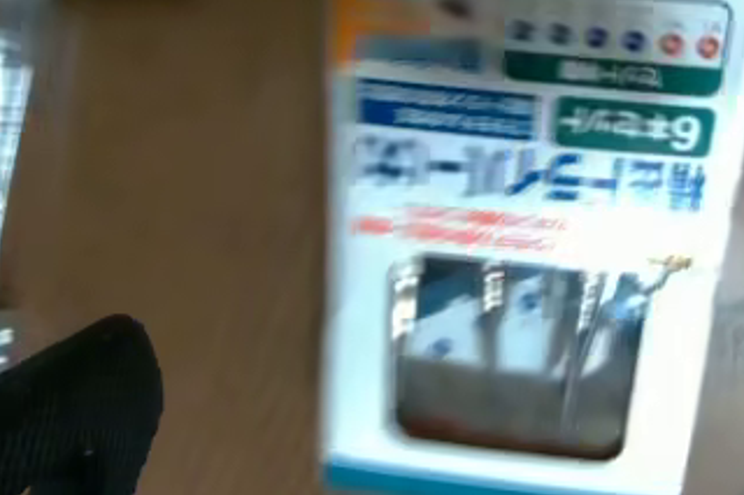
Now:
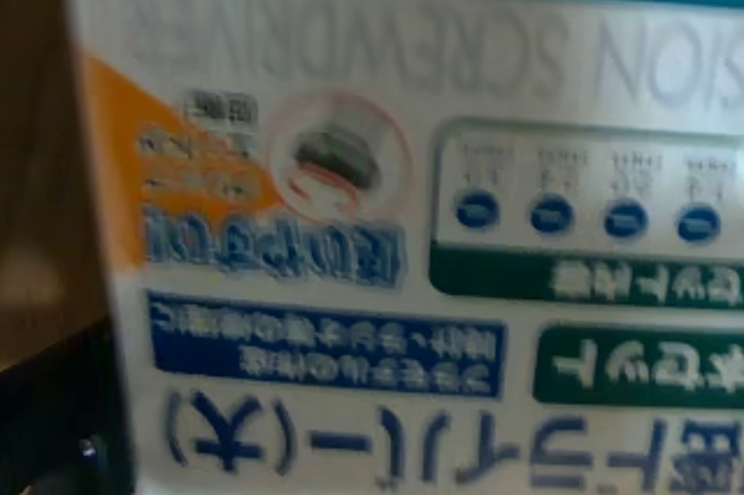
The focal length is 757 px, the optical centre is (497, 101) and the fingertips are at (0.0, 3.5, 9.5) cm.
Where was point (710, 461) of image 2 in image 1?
[647, 186]
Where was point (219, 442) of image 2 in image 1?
[382, 165]
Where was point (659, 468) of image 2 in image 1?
[619, 189]
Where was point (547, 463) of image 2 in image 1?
[559, 183]
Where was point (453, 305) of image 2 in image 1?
[511, 84]
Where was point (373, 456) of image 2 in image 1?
[465, 175]
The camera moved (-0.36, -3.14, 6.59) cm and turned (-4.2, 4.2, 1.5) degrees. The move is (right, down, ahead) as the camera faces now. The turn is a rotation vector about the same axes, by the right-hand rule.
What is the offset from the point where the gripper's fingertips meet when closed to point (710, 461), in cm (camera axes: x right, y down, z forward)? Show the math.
Same point in image 1: (647, 186)
Lens distortion: small
Without the rotation = (647, 186) rotated by (4.2, -4.2, -1.5) degrees = (591, 126)
Disparity in y = 126 - 461 = -335 px
Pixels from centre = 126 - 101 = 25 px
Depth = (focal length * move down - pixels from centre * move ahead) / disparity = (757 * (-3.14) - 25 * 6.59) / (-335) = (-2376.98 - 164.75) / (-335) = -2541.73 / (-335) = 7.6 cm
Right of the camera = (x - centre x) * depth / focal length = (710 - 497) * 7.6 / 757 = 2.1 cm
Down from the camera = (y - centre y) * depth / focal length = (461 - 101) * 7.6 / 757 = 3.6 cm
Offset = (right, down, depth) - fingertips = (2.1, 3.6, 7.6) - (0.0, 3.5, 9.5) = (2.1, 0.1, -1.9) cm
If I closed now, would that point be between the fingertips? maybe
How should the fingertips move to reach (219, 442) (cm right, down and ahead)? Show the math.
Same point in image 1: (382, 165)
Lens distortion: small
Without the rotation = (382, 165) rotated by (4.2, -4.2, -1.5) degrees = (326, 114)
Disparity in y = 114 - 442 = -328 px
Pixels from centre = 114 - 101 = 13 px
Depth = (focal length * move down - pixels from centre * move ahead) / disparity = (757 * (-3.14) - 13 * 6.59) / (-328) = (-2376.98 - 85.67) / (-328) = -2462.65 / (-328) = 7.5 cm
Right of the camera = (x - centre x) * depth / focal length = (219 - 497) * 7.5 / 757 = -2.8 cm
Down from the camera = (y - centre y) * depth / focal length = (442 - 101) * 7.5 / 757 = 3.4 cm
Offset = (right, down, depth) - fingertips = (-2.8, 3.4, 7.5) - (0.0, 3.5, 9.5) = (-2.8, -0.1, -2.0) cm
If I closed now, would that point be between the fingertips? maybe
